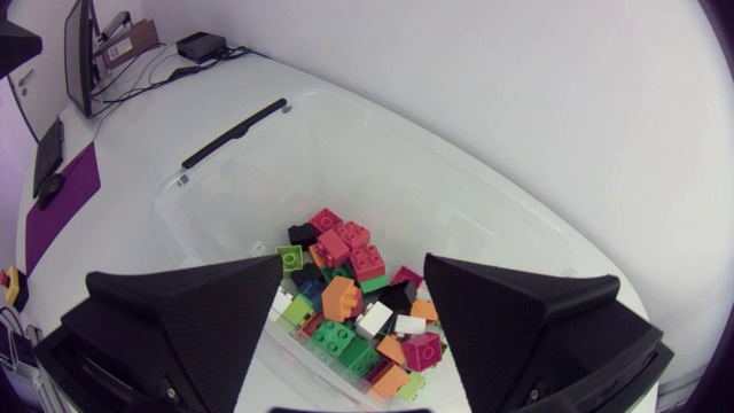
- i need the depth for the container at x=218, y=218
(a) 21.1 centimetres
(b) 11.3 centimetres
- a
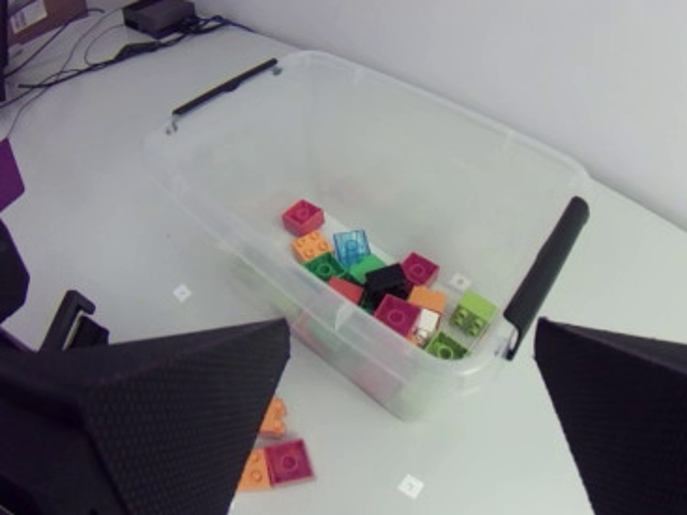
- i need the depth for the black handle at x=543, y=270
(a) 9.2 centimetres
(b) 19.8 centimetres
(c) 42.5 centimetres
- b
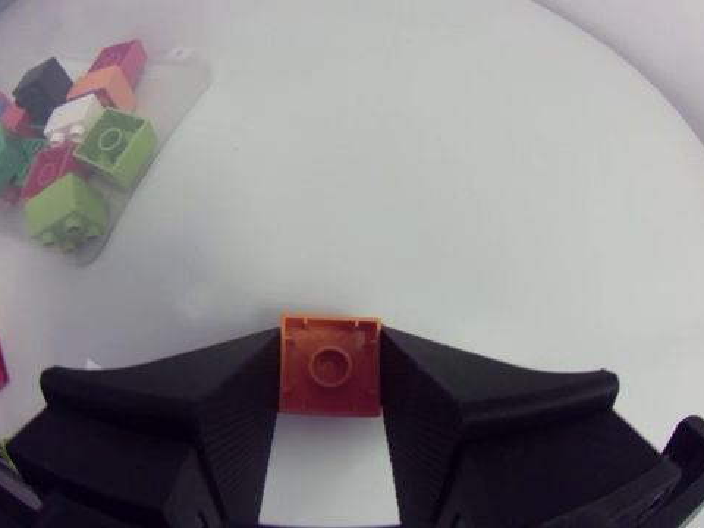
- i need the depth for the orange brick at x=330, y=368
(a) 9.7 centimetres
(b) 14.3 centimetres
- a
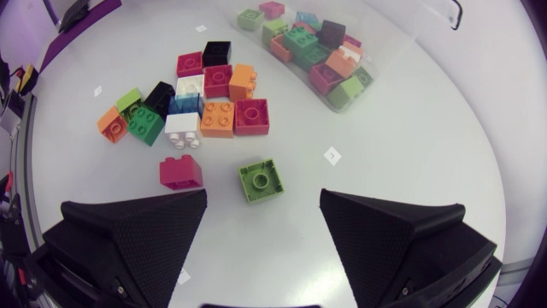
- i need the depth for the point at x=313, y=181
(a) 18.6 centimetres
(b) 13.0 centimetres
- a
